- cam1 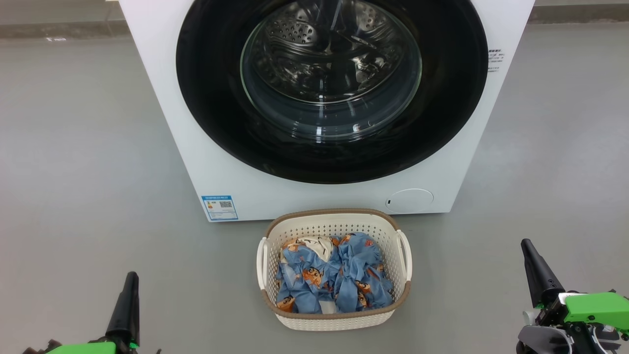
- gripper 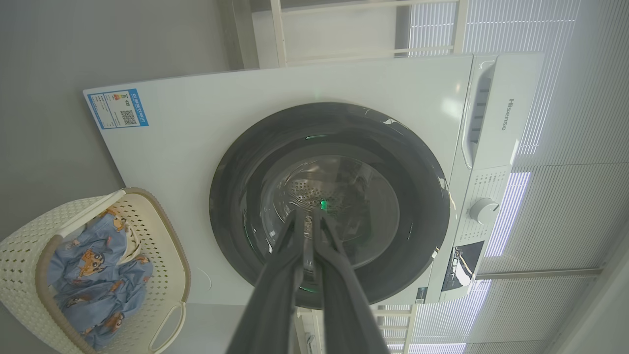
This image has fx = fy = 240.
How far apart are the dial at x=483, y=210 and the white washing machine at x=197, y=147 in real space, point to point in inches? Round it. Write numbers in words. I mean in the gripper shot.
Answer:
twenty-three inches
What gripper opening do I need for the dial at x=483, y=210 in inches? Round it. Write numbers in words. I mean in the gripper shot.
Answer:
two inches
